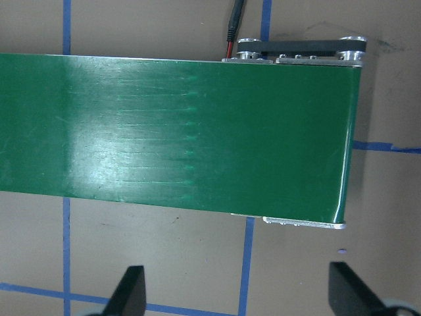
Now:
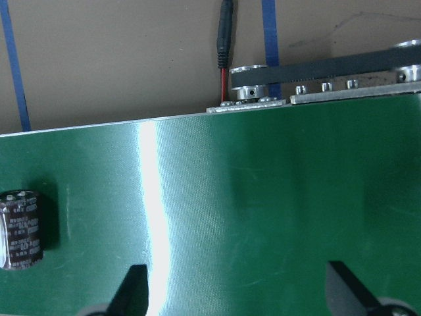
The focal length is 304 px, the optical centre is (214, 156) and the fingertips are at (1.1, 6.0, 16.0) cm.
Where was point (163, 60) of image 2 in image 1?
[187, 28]
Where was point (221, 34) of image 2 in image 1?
[232, 18]
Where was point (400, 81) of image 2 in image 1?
[340, 59]
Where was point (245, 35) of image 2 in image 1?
[248, 22]
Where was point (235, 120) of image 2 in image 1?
[241, 68]
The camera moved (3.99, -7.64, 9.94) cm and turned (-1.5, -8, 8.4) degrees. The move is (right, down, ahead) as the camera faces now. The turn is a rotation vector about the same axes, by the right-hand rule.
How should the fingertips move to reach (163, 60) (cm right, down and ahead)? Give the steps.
Match in image 1: (187, 28)
Lens distortion: small
Corrected for the turn = (187, 28) rotated by (1.5, 8, -8.4) degrees = (210, 22)
Parallax in x = 210 - 163 = 47 px
Pixels from centre = 210 - 214 = -4 px
Depth = (focal length * move right - pixels from centre * move ahead) / parallax = (304 * 3.99 - (-4) * 9.94) / 47 = (1212.96 - (-39.76)) / 47 = 1252.72 / 47 = 26.7 cm
Right of the camera = (x - centre x) * depth / focal length = (163 - 214) * 26.7 / 304 = -4.5 cm
Down from the camera = (y - centre y) * depth / focal length = (60 - 156) * 26.7 / 304 = -8.4 cm
Offset = (right, down, depth) - fingertips = (-4.5, -8.4, 26.7) - (1.1, 6.0, 16.0) = (-5.6, -14.4, 10.7) cm
Between the fingers? no
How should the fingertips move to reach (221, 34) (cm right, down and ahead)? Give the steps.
Match in image 1: (232, 18)
Lens distortion: small
Corrected for the turn = (232, 18) rotated by (1.5, 8, -8.4) degrees = (254, 2)
Parallax in x = 254 - 221 = 33 px
Pixels from centre = 254 - 214 = 40 px
Depth = (focal length * move right - pixels from centre * move ahead) / parallax = (304 * 3.99 - 40 * 9.94) / 33 = (1212.96 - 397.6) / 33 = 815.36 / 33 = 24.7 cm
Right of the camera = (x - centre x) * depth / focal length = (221 - 214) * 24.7 / 304 = 0.6 cm
Down from the camera = (y - centre y) * depth / focal length = (34 - 156) * 24.7 / 304 = -9.9 cm
Offset = (right, down, depth) - fingertips = (0.6, -9.9, 24.7) - (1.1, 6.0, 16.0) = (-0.5, -15.9, 8.7) cm
Between the fingers? no
